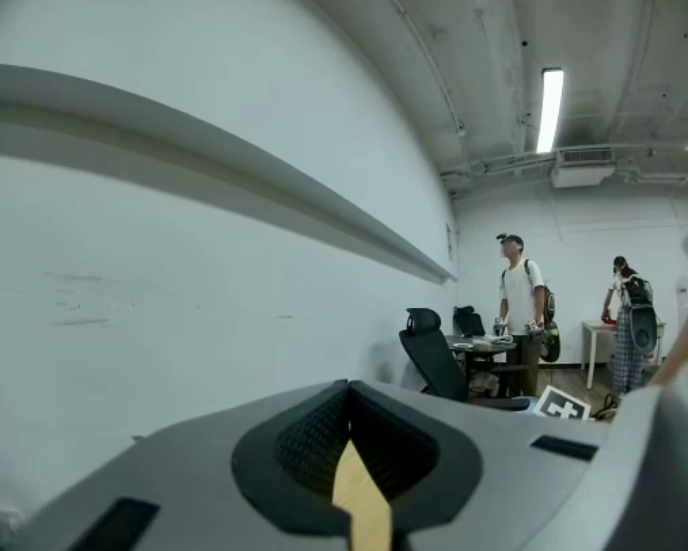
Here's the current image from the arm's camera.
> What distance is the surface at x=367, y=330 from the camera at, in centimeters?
Along the camera's viewing axis, the surface at x=367, y=330 is 113.2 cm out.
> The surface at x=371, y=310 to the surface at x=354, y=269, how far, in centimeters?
Between the surface at x=371, y=310 and the surface at x=354, y=269, the distance is 27.8 cm.
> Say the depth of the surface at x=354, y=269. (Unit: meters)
The surface at x=354, y=269 appears at a camera distance of 1.068 m.
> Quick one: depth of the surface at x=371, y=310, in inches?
From where the picture was taken, the surface at x=371, y=310 is about 46.4 in away.
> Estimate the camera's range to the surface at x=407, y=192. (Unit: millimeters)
The distance between the lens and the surface at x=407, y=192 is 1488 mm.
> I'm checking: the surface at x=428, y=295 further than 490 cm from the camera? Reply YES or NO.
NO.
